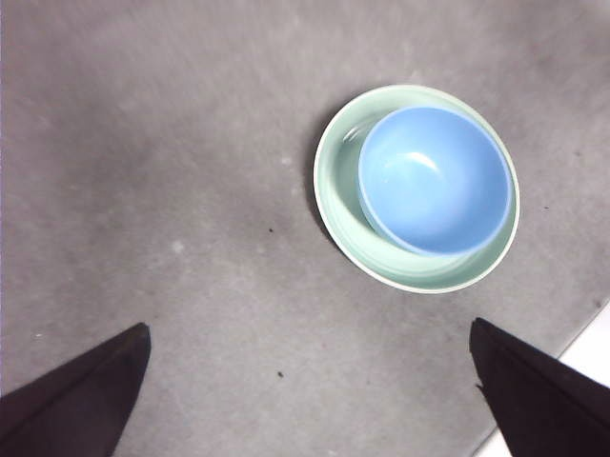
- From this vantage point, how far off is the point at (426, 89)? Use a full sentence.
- The point at (426, 89) appears at a camera distance of 42.7 centimetres.
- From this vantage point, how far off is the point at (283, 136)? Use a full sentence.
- The point at (283, 136) appears at a camera distance of 41.5 centimetres.
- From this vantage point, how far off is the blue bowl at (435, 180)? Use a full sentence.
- The blue bowl at (435, 180) appears at a camera distance of 42.7 centimetres.
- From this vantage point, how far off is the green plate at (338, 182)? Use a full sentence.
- The green plate at (338, 182) appears at a camera distance of 40.5 centimetres.
